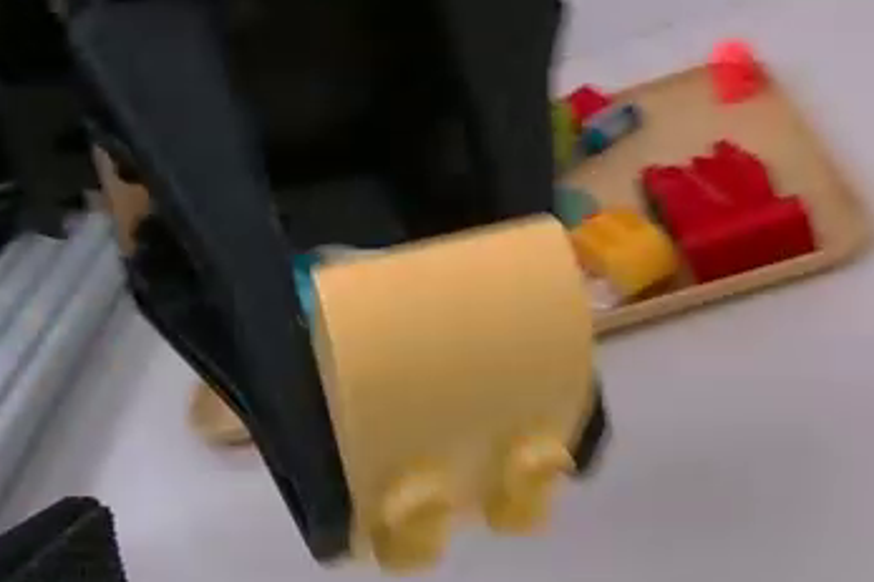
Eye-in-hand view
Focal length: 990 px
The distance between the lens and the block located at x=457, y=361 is 12.0cm.
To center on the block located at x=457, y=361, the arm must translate left.
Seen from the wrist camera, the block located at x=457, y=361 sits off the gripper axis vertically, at 0.1cm up.
